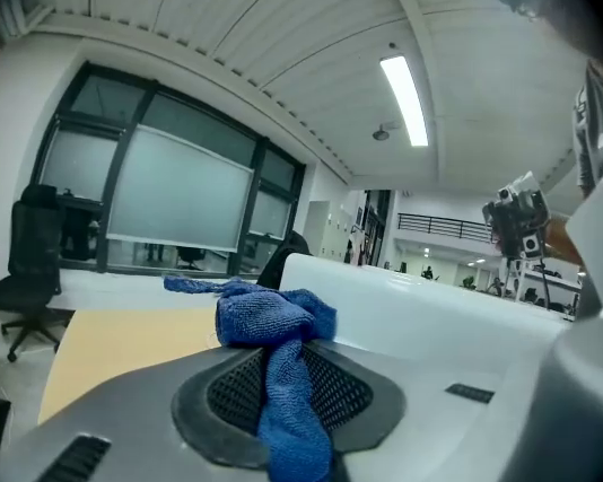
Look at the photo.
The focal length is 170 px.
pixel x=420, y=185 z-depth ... 3.01 meters
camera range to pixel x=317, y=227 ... 2.80 meters
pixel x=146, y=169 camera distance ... 1.45 meters
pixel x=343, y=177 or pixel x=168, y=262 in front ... pixel x=168, y=262
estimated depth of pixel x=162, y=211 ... 1.66 meters
